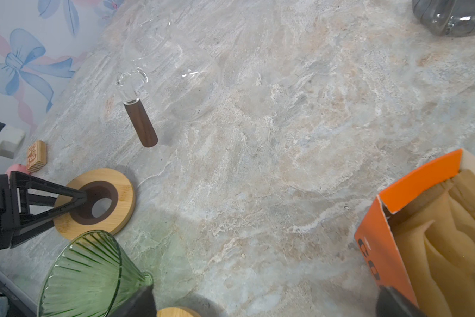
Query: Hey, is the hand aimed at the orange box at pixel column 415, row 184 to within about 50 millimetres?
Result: no
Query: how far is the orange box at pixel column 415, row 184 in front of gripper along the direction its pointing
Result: 0.051 metres
